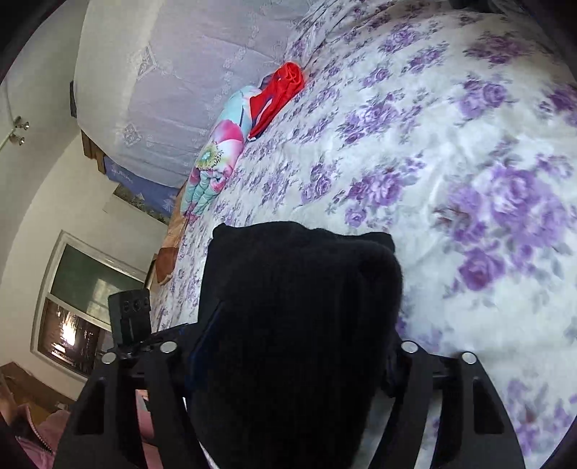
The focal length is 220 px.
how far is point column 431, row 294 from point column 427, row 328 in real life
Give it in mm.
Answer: approx. 16 millimeters
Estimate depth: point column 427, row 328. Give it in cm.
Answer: approx. 8.0 centimeters
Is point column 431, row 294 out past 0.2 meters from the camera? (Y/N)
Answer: N
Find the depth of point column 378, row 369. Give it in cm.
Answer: approx. 7.0 centimeters
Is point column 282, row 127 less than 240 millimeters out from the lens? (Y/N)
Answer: N
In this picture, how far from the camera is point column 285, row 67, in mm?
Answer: approx. 466 millimeters
